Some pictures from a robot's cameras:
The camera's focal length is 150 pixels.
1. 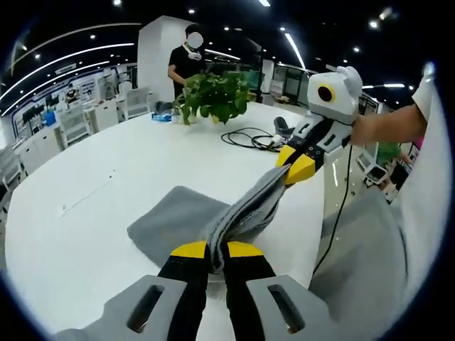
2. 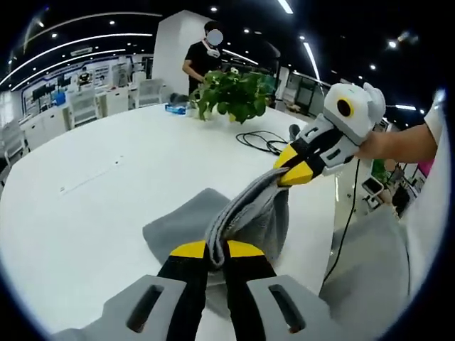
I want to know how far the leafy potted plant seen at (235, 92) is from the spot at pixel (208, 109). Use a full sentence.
A straight line from the leafy potted plant seen at (235, 92) to the spot at pixel (208, 109) would be 18.3 cm long.

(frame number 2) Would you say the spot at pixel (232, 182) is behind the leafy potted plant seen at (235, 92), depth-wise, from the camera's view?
no

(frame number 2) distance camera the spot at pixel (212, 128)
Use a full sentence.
The spot at pixel (212, 128) has a depth from the camera of 68.7 cm.

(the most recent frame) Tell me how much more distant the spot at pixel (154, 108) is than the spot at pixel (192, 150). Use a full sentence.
From the viewpoint, the spot at pixel (154, 108) is farther than the spot at pixel (192, 150) by approximately 39.0 cm.

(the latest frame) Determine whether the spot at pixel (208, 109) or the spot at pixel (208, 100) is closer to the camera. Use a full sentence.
From the camera's viewpoint, the closer of the spot at pixel (208, 109) and the spot at pixel (208, 100) is the spot at pixel (208, 100).

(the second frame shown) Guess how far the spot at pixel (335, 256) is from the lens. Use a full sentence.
From the lens, the spot at pixel (335, 256) is about 24.5 cm away.

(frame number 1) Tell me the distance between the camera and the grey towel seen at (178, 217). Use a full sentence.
Measured from the camera, the grey towel seen at (178, 217) is 29.1 cm away.

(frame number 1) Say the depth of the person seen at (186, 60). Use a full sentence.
Along the camera's viewing axis, the person seen at (186, 60) is 119.7 cm out.

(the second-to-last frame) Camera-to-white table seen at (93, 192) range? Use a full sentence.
The distance from the camera to the white table seen at (93, 192) is 32.7 cm.

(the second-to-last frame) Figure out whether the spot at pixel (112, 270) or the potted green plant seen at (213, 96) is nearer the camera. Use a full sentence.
Between the potted green plant seen at (213, 96) and the spot at pixel (112, 270), the one that comes first in depth is the spot at pixel (112, 270).

